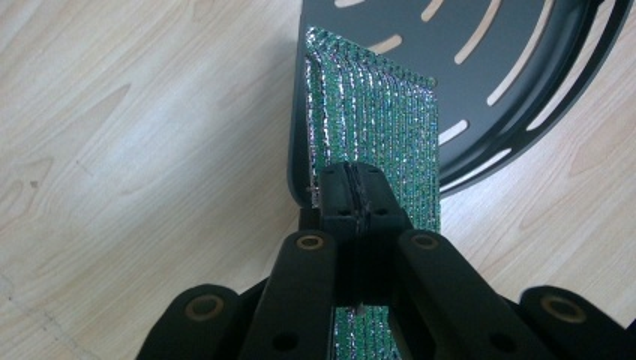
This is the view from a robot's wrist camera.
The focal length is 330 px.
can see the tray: YES
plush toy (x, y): not in frame
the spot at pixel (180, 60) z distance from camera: 22.7 centimeters
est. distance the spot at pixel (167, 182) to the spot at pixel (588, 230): 32.6 centimeters
